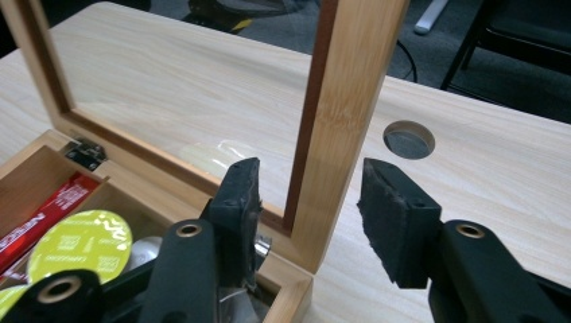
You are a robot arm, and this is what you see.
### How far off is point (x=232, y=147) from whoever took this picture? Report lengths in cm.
About 30.0 centimetres from the camera.

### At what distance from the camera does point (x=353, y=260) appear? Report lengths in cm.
22.8 centimetres, roughly.

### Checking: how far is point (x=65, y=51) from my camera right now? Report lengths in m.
Roughly 0.416 metres.

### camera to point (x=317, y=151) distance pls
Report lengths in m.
0.115 metres, roughly.

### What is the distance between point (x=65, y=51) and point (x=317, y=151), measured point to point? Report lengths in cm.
It comes to 47.1 centimetres.

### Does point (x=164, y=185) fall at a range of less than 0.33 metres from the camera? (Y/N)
Y.

